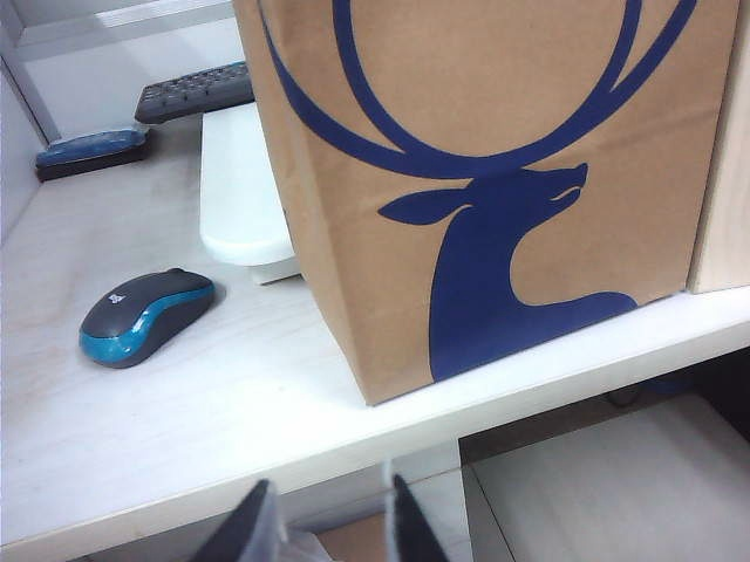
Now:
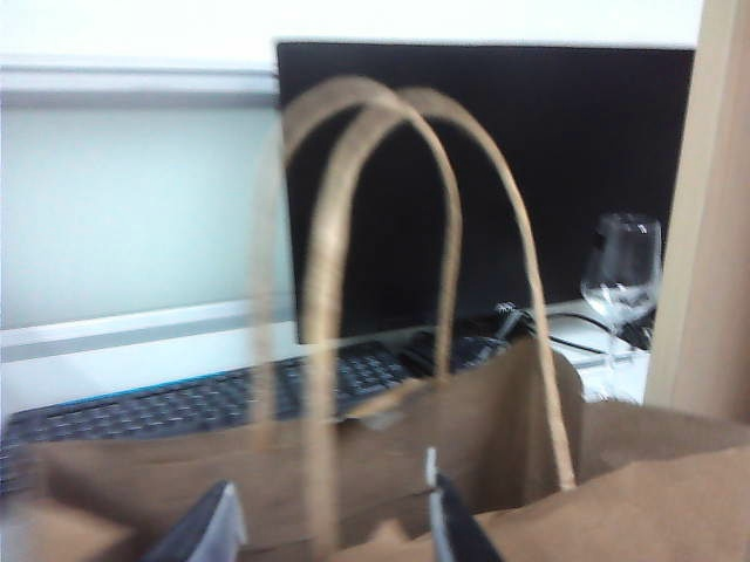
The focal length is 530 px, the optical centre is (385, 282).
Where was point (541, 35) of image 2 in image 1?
out of view
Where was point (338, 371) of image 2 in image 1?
hidden
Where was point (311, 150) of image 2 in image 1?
out of view
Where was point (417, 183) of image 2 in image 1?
out of view
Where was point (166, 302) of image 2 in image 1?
out of view
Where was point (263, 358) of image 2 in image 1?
hidden
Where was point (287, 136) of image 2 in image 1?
out of view
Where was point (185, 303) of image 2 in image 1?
out of view
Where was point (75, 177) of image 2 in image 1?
out of view
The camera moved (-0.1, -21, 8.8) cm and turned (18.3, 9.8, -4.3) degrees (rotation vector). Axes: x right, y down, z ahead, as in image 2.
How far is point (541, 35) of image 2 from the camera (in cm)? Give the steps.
Same point in image 1: out of view, so can't triangulate
Estimated depth ~ 74.4 cm
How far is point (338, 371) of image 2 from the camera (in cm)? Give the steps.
Same point in image 1: hidden, so can't triangulate
Estimated depth ~ 67.7 cm
